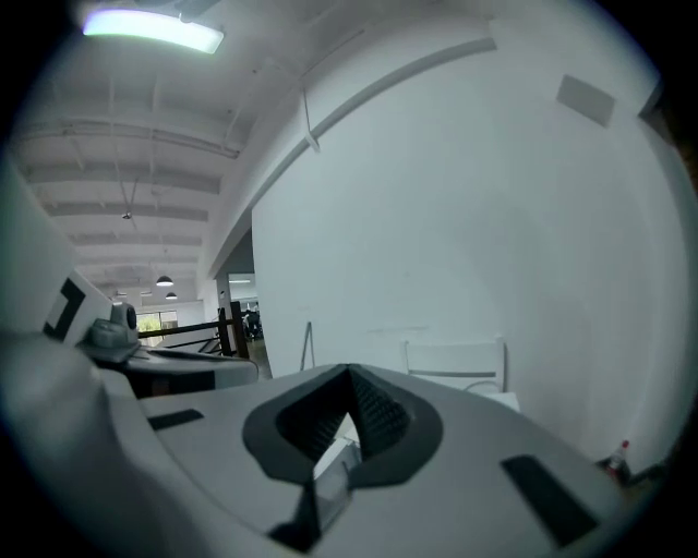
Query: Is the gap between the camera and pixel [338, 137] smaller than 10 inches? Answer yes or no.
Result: no
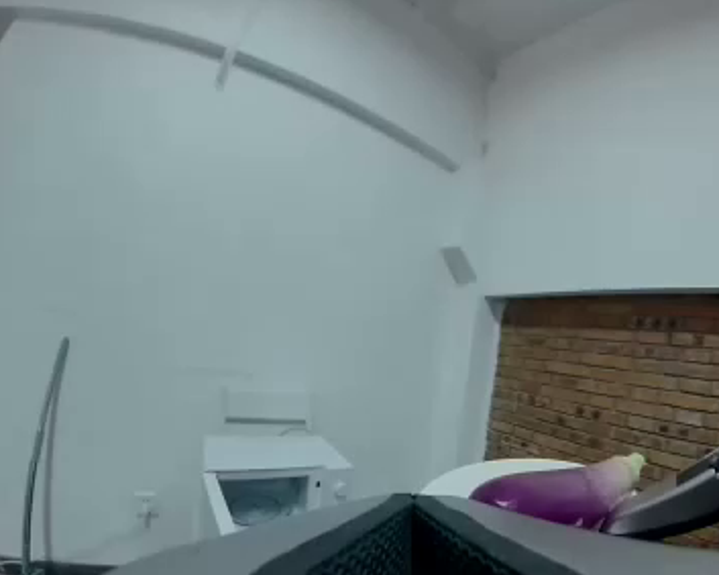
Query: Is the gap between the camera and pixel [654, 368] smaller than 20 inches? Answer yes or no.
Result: no
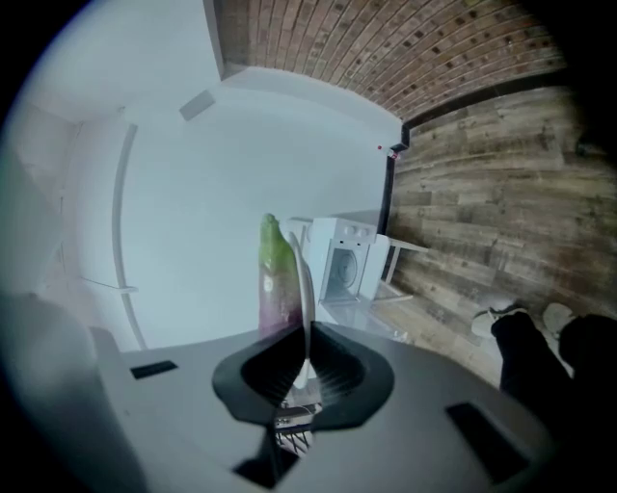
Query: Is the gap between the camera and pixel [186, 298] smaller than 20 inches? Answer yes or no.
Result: no
